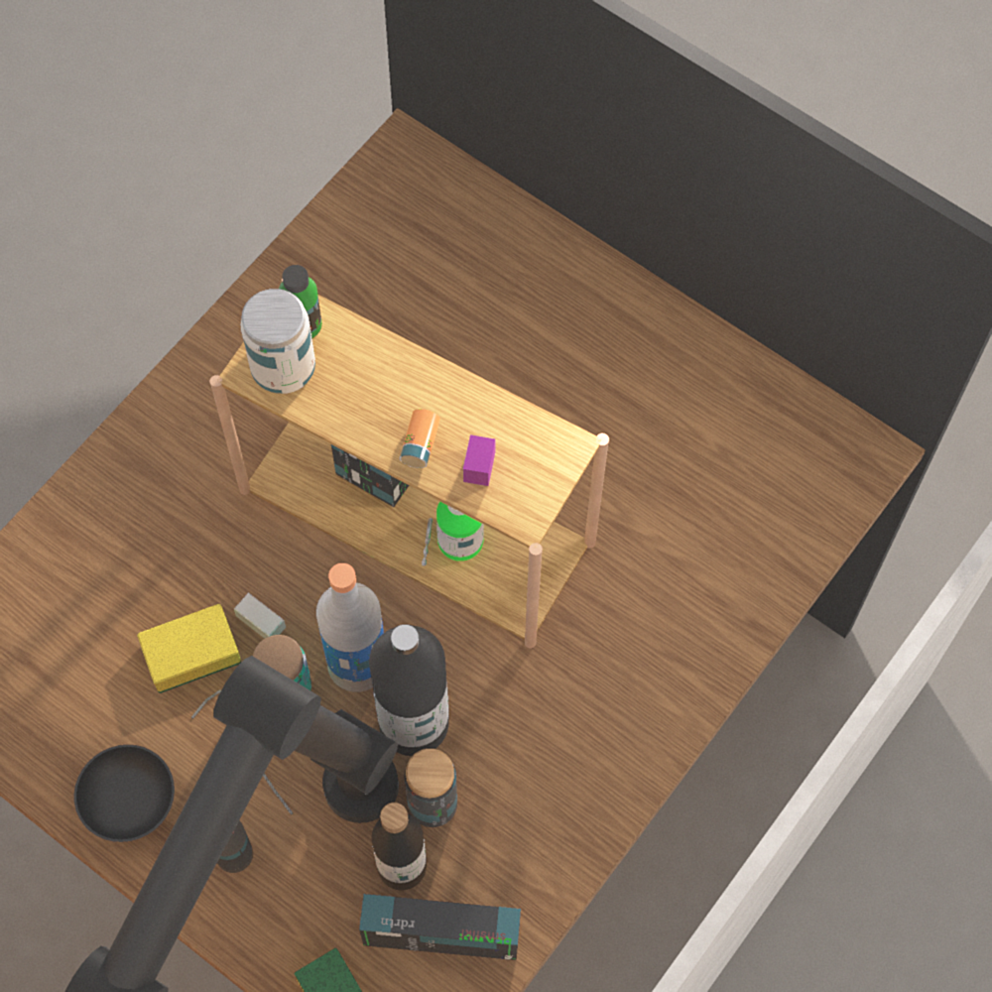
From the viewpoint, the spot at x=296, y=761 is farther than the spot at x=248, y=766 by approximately 0.60m.
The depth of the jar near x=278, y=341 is 2.26m.
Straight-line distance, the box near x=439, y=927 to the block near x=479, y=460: 0.54m.
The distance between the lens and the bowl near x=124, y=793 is 2.49m.
